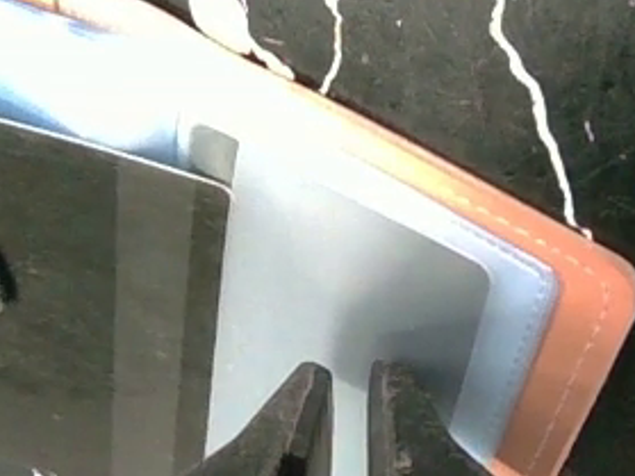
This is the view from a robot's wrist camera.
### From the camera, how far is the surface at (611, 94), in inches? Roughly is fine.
4 in

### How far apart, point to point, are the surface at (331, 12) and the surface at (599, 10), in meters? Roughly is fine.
0.04 m

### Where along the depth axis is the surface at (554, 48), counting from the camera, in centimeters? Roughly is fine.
12 cm

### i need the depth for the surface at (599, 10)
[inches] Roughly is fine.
4 in

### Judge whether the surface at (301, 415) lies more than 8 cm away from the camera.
yes

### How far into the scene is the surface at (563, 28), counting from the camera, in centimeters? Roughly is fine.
11 cm

